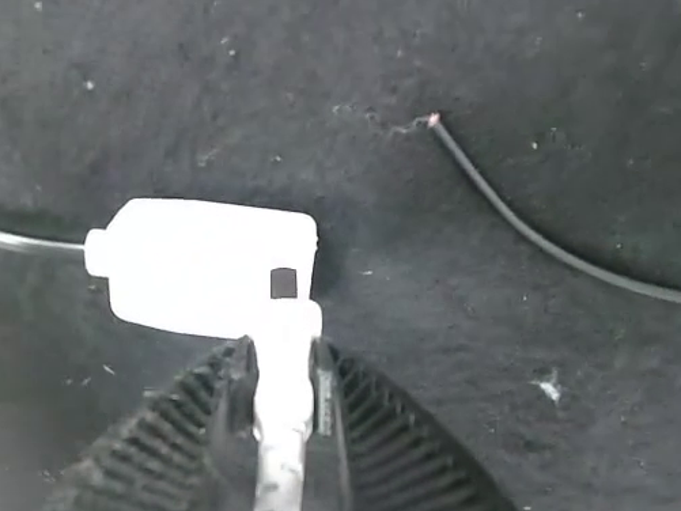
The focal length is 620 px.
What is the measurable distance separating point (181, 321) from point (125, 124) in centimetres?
5.0

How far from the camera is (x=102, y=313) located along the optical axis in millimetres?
172

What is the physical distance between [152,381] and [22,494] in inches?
2.90

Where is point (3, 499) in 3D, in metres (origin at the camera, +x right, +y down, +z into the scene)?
(-0.118, 0.085, 0.210)

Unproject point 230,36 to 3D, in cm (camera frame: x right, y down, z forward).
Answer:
(-2.4, -4.8, 13.7)

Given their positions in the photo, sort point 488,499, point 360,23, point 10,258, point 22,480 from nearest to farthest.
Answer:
1. point 488,499
2. point 360,23
3. point 10,258
4. point 22,480

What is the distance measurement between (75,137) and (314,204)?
6.0 cm

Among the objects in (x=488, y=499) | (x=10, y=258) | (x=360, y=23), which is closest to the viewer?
(x=488, y=499)

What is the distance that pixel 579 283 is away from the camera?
6.61 inches

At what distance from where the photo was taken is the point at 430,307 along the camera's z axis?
172 millimetres

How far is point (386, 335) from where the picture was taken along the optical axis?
17.6cm

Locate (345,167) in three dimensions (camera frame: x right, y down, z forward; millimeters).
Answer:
(1, -22, 152)

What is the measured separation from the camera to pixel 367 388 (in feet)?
0.378

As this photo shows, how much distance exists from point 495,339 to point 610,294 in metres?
0.032

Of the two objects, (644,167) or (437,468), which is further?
(644,167)

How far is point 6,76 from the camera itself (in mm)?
140

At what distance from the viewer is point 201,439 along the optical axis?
0.096 m

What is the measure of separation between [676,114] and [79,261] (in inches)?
6.00

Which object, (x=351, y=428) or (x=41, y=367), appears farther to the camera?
(x=41, y=367)

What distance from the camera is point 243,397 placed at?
4.59 inches

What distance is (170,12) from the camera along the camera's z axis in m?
0.134

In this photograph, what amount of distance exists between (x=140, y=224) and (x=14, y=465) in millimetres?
114

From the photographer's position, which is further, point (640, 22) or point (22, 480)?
point (22, 480)
